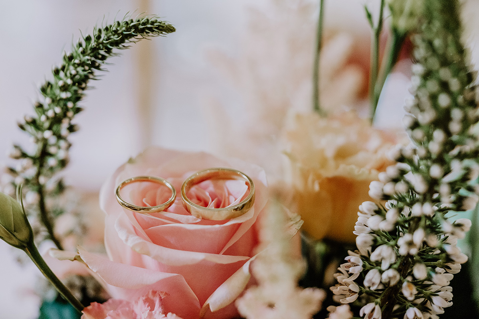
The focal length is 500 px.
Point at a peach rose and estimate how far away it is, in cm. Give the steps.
Location: (334, 170)
Edge pixels: (323, 237), (343, 112)
Size in the image = √((343 - 323)² + (237 - 112)²) = 127 px
True size ≈ 4.5 cm
Distance from the camera = focal length × true size / size in the image = 500 × 4.5 / 127 = 17.7 cm
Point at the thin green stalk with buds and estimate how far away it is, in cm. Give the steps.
Location: (67, 108)
Edge pixels: (26, 187), (122, 20)
Size in the image = √((122 - 26)² + (187 - 20)²) = 193 px
True size ≈ 6.3 cm
Distance from the camera = focal length × true size / size in the image = 500 × 6.3 / 193 = 16.3 cm
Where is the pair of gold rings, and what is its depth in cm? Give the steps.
Location: (187, 201)
Edge pixels: (117, 194), (254, 194)
Size in the image = 254 - 117 = 137 px
True size ≈ 4.3 cm
Distance from the camera = focal length × true size / size in the image = 500 × 4.3 / 137 = 15.7 cm
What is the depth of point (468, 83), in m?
0.130
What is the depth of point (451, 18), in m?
0.128
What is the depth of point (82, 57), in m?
0.153
